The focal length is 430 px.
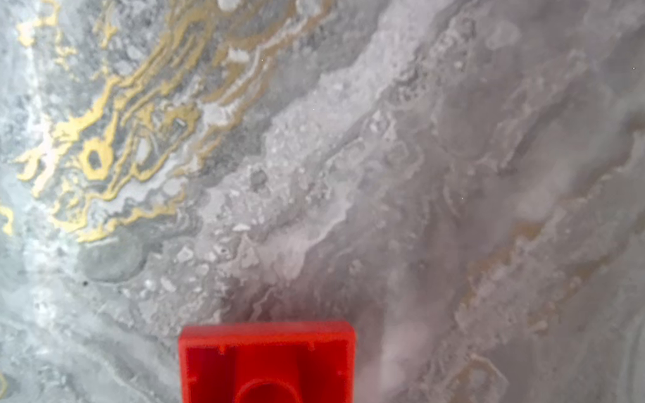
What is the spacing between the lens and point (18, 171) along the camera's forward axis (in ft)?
0.280

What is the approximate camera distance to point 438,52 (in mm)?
96

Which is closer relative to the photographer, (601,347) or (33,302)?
(33,302)

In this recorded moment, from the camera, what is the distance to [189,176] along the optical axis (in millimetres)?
92

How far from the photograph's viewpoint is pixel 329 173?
0.098 m

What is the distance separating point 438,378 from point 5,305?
0.108m

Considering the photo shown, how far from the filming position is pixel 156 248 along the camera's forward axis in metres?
0.094

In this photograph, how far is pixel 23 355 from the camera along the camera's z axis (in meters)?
0.094

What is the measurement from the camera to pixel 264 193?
0.315 feet

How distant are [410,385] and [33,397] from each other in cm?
9.5

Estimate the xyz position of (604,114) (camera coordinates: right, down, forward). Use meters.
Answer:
(0.063, -0.018, 0.106)

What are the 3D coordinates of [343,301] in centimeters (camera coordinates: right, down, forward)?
(0.4, 2.3, 10.5)

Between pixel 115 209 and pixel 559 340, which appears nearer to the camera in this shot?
pixel 115 209

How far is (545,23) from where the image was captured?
9.9cm

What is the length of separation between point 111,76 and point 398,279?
0.078 meters

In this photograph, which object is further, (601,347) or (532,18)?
(601,347)

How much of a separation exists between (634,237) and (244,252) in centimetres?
9.5

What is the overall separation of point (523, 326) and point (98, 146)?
110 millimetres

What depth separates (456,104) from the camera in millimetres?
99

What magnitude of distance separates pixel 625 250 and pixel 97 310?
12.9cm

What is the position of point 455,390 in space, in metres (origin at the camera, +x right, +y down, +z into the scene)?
(0.034, 0.046, 0.116)
